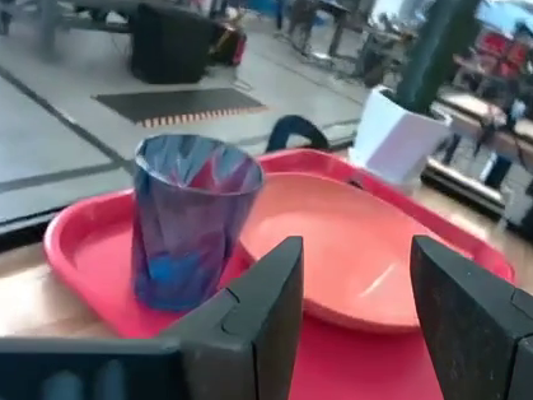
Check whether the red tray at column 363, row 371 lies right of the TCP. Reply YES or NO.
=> YES
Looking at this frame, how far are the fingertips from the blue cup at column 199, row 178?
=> 243 mm
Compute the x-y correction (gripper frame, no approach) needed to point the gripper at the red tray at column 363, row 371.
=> 19 mm to the right / 194 mm down
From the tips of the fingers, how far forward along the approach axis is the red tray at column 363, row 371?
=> 159 mm
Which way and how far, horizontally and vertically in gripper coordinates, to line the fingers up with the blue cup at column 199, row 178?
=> 110 mm to the left / 51 mm down
